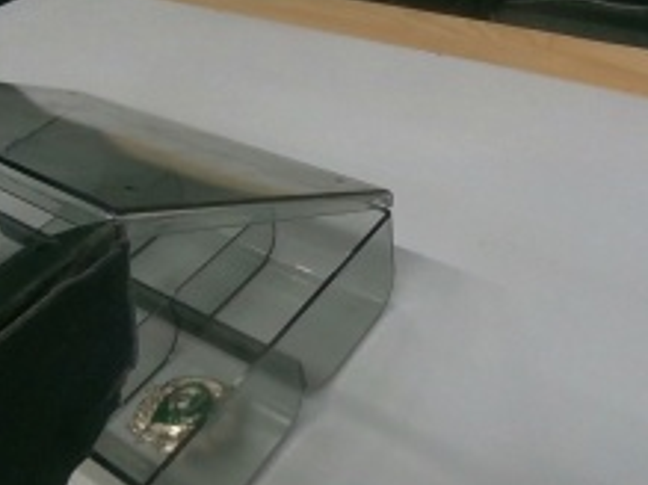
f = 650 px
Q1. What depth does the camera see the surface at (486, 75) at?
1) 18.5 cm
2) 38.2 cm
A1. 2

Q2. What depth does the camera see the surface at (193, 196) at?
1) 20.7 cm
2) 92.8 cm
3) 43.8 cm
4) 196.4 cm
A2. 1

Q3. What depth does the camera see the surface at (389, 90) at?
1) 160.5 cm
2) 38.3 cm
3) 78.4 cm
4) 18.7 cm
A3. 2

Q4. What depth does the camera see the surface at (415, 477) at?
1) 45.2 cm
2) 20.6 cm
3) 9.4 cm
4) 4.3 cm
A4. 2

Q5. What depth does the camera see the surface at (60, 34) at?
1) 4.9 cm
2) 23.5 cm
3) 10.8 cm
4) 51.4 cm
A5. 4

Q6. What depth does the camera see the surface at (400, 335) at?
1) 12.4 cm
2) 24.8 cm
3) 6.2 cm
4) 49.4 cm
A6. 2

